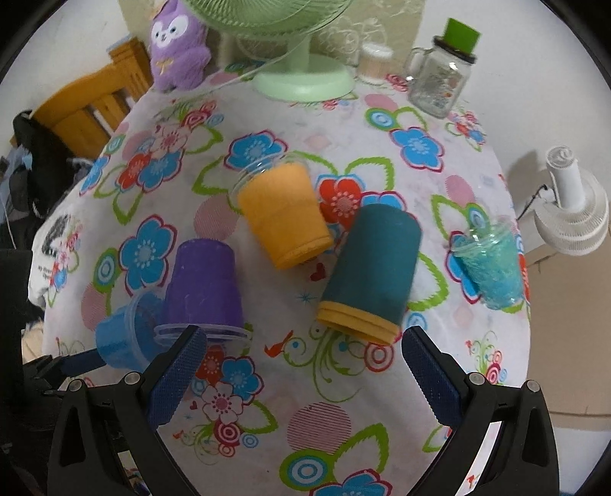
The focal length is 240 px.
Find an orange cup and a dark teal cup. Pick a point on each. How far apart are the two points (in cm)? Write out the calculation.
Orange cup: at (284, 218), depth ≈ 17.3 cm
Dark teal cup: at (372, 267), depth ≈ 16.5 cm
Gap in the image plane ≈ 7.4 cm
Depth gap = 17.3 − 16.5 = 0.8 cm
Total distance = √(gap in the image plane² + depth gap²) = √(7.4² + 0.8²) = 7.4 cm
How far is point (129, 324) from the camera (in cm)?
13.2
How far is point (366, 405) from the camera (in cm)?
18.0
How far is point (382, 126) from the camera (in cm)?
28.3
